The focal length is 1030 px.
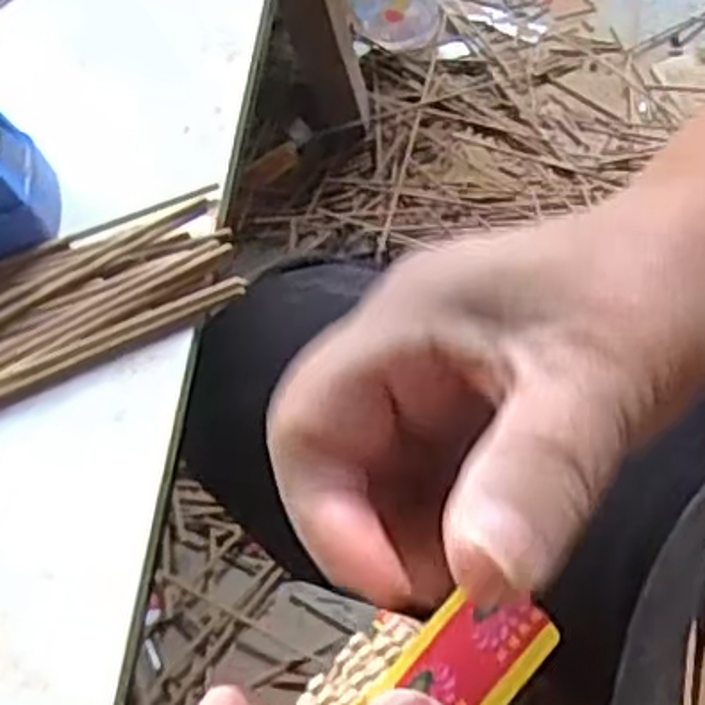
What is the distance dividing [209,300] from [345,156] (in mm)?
572

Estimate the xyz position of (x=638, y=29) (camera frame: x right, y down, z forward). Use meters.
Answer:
(0.296, -0.334, 1.007)

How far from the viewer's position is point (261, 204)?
96.7cm

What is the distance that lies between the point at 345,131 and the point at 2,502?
2.066ft

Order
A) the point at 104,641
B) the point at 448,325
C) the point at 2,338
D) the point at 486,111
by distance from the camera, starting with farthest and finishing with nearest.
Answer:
1. the point at 486,111
2. the point at 2,338
3. the point at 104,641
4. the point at 448,325

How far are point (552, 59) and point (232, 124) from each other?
0.616 meters

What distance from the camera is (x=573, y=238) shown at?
209 millimetres

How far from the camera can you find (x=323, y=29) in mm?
891

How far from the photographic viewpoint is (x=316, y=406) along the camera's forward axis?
0.683 ft

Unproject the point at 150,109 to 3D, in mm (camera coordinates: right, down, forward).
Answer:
(-99, -122, 511)

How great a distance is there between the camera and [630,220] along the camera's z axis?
212 millimetres

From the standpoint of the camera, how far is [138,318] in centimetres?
44.0

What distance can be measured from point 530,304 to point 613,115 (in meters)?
0.834

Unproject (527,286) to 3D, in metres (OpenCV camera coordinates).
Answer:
(0.035, -0.014, 0.205)

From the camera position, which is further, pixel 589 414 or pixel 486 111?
pixel 486 111

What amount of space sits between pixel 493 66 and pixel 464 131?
0.097m

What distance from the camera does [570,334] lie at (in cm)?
19.8

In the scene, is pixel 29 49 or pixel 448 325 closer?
pixel 448 325

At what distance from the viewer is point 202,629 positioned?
83.5 cm

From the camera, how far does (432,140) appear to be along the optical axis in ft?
3.207

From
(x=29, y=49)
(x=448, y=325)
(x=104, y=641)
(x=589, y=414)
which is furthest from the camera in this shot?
(x=29, y=49)

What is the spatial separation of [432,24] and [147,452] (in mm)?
770
